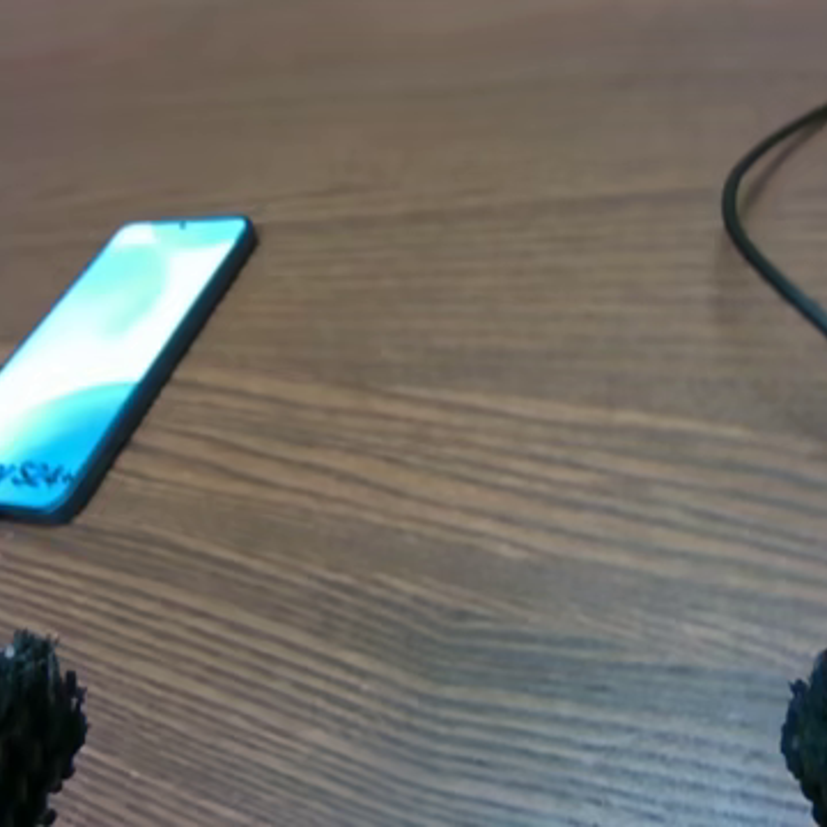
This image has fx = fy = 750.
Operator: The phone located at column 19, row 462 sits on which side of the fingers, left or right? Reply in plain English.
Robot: The phone is positioned to the gripper's left.
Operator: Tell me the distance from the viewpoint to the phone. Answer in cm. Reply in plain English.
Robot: In camera coordinates, the phone has a depth of 25.4cm.
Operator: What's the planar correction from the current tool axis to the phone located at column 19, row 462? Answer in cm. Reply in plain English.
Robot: To line the gripper up with the phone located at column 19, row 462 in its own frame, it should move 14.8cm to the left and 5.1cm down.
